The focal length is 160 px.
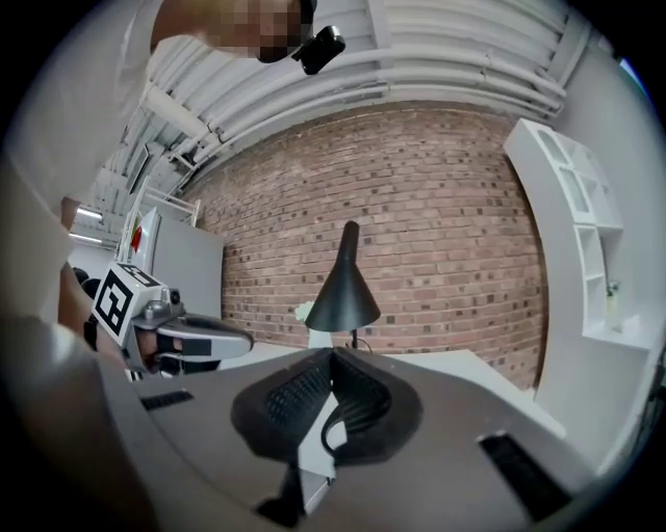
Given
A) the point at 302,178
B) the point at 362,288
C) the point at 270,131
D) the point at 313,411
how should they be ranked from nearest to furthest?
the point at 313,411, the point at 362,288, the point at 302,178, the point at 270,131

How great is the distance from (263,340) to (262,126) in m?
1.721

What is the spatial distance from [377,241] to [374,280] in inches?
7.98

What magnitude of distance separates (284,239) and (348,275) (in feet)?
2.554

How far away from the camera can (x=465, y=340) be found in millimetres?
605

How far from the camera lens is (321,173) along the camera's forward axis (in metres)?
0.969

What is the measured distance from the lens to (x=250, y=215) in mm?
1105

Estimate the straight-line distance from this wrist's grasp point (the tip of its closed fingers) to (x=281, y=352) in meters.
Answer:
0.848

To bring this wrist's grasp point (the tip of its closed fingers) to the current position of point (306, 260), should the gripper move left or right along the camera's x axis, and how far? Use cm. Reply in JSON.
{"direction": "left", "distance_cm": 15.6}

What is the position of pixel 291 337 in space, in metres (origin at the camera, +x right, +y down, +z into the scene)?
(-0.252, 0.422, 0.871)

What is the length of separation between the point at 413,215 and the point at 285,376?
89.5 centimetres

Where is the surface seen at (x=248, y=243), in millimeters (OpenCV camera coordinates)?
(-634, -165, 1069)

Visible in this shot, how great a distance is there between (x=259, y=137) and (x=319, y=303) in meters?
1.865

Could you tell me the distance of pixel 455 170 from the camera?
2.375 ft

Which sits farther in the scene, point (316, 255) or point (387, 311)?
point (316, 255)

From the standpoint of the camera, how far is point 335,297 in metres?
0.274

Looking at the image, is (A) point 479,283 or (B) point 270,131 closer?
(A) point 479,283

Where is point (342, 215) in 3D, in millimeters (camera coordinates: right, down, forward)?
(48, -291, 882)

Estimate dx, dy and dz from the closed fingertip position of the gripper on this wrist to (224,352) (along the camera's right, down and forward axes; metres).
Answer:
(-0.118, 0.045, 0.038)

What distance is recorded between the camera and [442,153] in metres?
0.756

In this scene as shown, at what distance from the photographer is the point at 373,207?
83.8cm

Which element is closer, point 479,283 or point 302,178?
point 479,283

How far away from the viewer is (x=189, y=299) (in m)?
0.771

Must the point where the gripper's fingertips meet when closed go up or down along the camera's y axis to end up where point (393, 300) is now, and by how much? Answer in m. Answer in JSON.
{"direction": "down", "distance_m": 0.119}

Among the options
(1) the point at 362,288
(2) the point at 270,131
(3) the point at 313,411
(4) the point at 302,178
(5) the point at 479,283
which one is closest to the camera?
(3) the point at 313,411

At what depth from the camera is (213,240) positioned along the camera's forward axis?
977 mm

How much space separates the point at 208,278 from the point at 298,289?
661 mm
